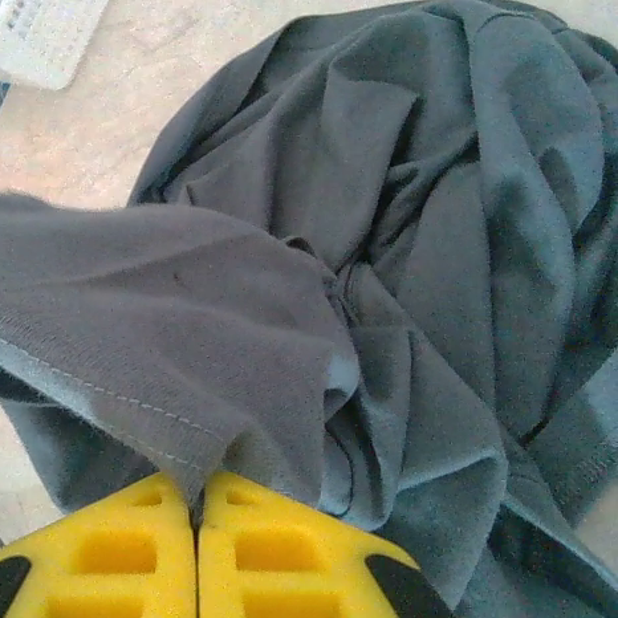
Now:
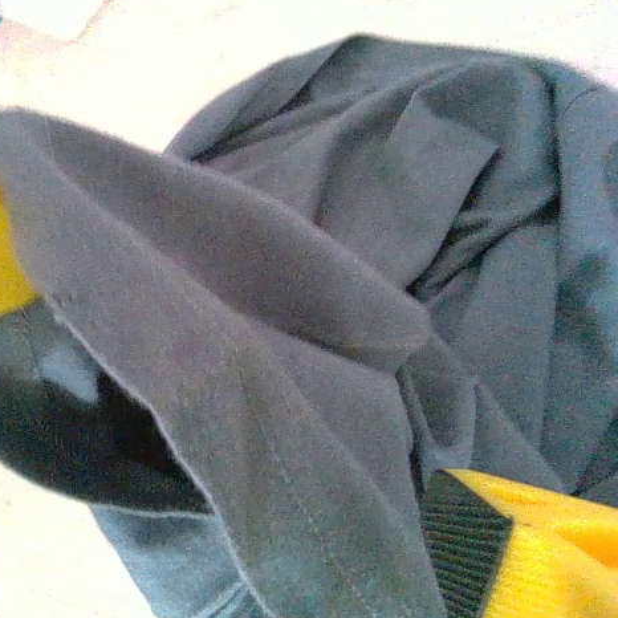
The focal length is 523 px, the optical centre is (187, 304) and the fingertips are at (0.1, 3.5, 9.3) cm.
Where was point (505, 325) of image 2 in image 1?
[445, 268]
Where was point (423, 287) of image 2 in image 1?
[376, 246]
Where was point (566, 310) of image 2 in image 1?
[498, 241]
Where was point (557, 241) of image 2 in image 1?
[481, 176]
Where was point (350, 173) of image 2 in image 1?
[298, 152]
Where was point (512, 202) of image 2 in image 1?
[438, 146]
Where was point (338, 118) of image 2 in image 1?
[277, 104]
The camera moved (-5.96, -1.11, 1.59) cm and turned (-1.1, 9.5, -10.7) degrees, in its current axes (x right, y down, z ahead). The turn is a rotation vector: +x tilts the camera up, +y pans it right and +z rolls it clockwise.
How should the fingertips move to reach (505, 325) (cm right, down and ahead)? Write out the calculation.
Same point in image 1: (445, 268)
Lens distortion: small
With the camera's turn undone = (445, 268) rotated by (1.1, -9.5, 10.7) degrees = (348, 298)
Parallax in x = 348 - 505 = -157 px
Pixels from centre = 348 - 187 = 161 px
Depth = (focal length × move right - pixels from centre × move ahead) / parallax = (523 × (-5.96) - 161 × 1.59) / (-157) = (-3117.08 - 255.99) / (-157) = -3373.07 / (-157) = 21.5 cm
Right of the camera = (x - centre x) × depth / focal length = (505 - 187) × 21.5 / 523 = 13.1 cm
Down from the camera = (y - centre y) × depth / focal length = (325 - 304) × 21.5 / 523 = 0.9 cm
Offset = (right, down, depth) - fingertips = (13.1, 0.9, 21.5) - (0.1, 3.5, 9.3) = (13.0, -2.6, 12.2) cm
Between the fingers? no
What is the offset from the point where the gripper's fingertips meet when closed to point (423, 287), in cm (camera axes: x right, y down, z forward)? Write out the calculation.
Same point in image 1: (376, 246)
Lens distortion: small
With the camera's turn undone = (376, 246) rotated by (1.1, -9.5, 10.7) degrees = (291, 265)
Parallax in x = 291 - 423 = -132 px
Pixels from centre = 291 - 187 = 104 px
Depth = (focal length × move right - pixels from centre × move ahead) / parallax = (523 × (-5.96) - 104 × 1.59) / (-132) = (-3117.08 - 165.36) / (-132) = -3282.44 / (-132) = 24.9 cm
Right of the camera = (x - centre x) × depth / focal length = (423 - 187) × 24.9 / 523 = 11.2 cm
Down from the camera = (y - centre y) × depth / focal length = (287 - 304) × 24.9 / 523 = -0.8 cm
Offset = (right, down, depth) - fingertips = (11.2, -0.8, 24.9) - (0.1, 3.5, 9.3) = (11.1, -4.3, 15.6) cm
Between the fingers? no
